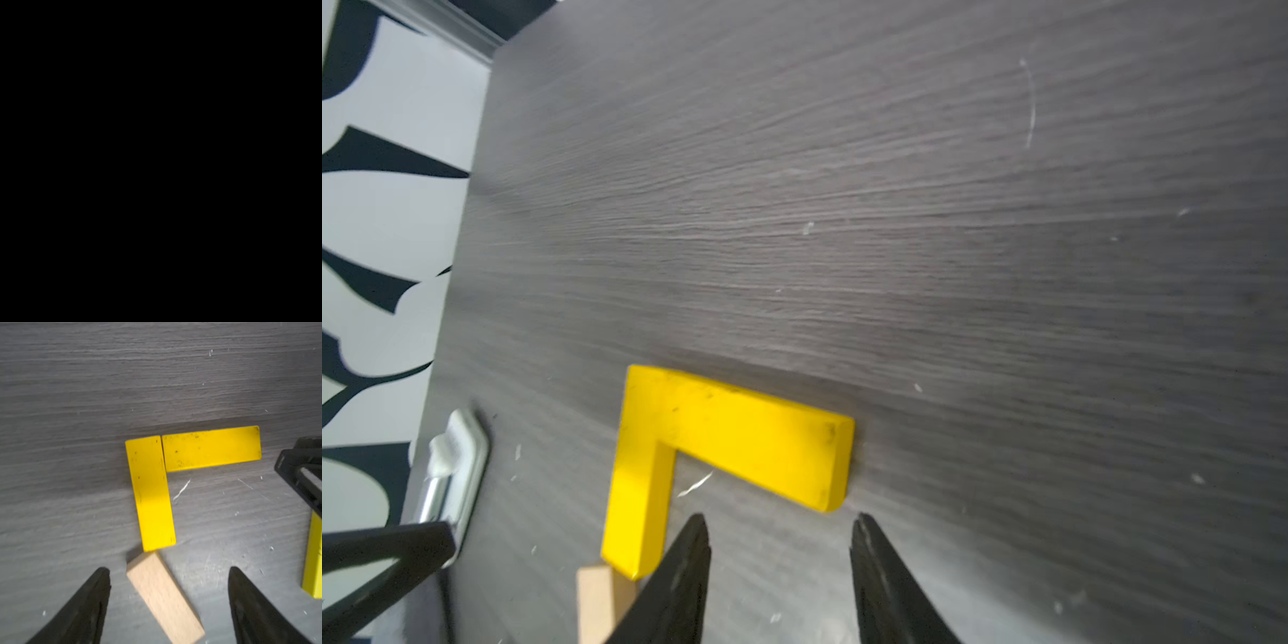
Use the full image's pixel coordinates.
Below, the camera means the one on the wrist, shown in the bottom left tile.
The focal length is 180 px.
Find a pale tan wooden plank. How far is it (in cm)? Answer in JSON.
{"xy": [163, 597], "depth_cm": 15.5}
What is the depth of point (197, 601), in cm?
17.6
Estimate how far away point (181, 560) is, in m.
0.171
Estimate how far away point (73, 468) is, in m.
0.153
